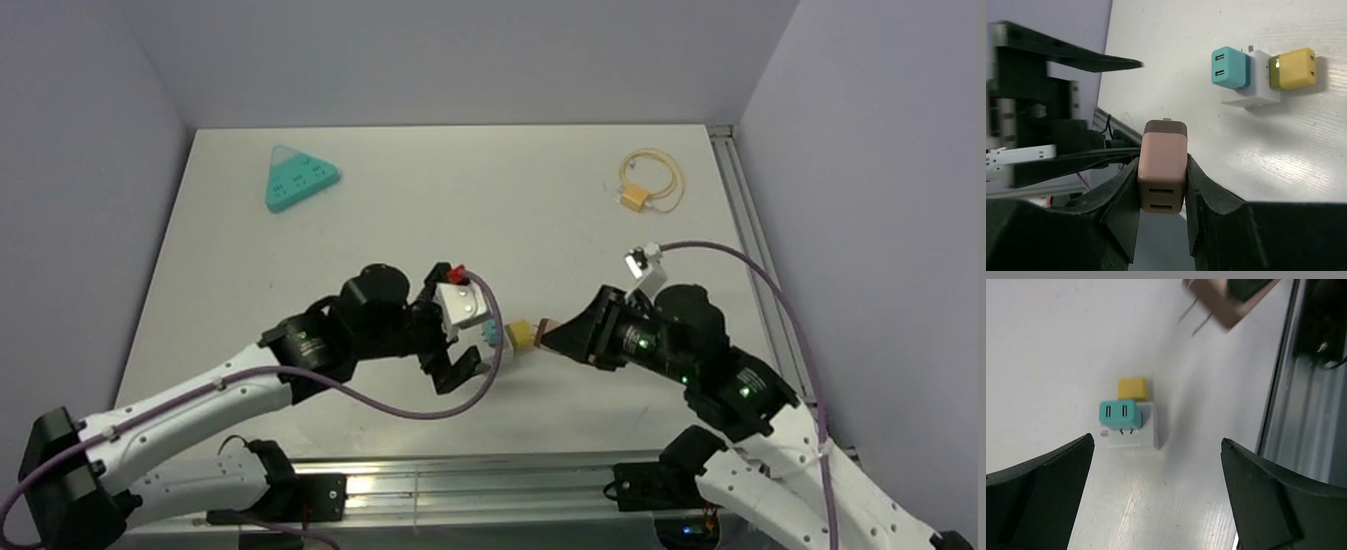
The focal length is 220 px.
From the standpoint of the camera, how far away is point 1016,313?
40.1 centimetres

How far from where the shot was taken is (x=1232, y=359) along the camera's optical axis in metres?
0.352

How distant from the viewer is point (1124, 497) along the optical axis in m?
0.317

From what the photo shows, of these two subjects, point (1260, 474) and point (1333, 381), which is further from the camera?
point (1333, 381)

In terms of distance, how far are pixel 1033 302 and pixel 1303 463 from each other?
527 mm

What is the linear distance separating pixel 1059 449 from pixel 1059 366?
302 millimetres

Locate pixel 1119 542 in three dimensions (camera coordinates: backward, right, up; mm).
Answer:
(-305, -64, -175)

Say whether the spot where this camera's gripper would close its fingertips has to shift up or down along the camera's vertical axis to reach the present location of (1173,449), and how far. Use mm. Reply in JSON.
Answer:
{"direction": "down", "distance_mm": 32}

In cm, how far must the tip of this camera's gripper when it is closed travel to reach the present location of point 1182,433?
18.5

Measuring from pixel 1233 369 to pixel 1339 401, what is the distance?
0.159 m

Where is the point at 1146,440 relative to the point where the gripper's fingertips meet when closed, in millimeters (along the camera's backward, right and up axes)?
(-124, -18, -12)

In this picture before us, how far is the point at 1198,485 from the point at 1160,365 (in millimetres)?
194

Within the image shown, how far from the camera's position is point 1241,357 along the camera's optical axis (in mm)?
351

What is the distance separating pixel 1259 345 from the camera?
35.3 cm

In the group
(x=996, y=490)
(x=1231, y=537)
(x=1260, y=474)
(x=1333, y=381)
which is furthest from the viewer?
(x=1333, y=381)

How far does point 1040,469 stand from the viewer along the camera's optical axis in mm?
88

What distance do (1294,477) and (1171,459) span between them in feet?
0.812

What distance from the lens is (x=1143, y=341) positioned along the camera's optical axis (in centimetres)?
37.0

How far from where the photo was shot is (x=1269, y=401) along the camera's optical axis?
1.092 feet

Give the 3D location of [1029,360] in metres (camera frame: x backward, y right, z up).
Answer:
(-0.378, -0.235, 0.096)

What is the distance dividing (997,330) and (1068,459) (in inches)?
16.57

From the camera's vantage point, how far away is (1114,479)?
0.324 m

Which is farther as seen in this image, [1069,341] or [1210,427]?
[1069,341]

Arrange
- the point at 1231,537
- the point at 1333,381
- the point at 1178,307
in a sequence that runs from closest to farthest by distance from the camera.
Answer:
the point at 1231,537 → the point at 1333,381 → the point at 1178,307

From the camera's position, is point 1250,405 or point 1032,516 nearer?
point 1032,516

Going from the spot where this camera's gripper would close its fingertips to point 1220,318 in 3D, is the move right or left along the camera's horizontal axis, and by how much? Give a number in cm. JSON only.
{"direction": "right", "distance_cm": 3.8}

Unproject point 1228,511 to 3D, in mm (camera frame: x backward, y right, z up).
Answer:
(-304, 87, -132)
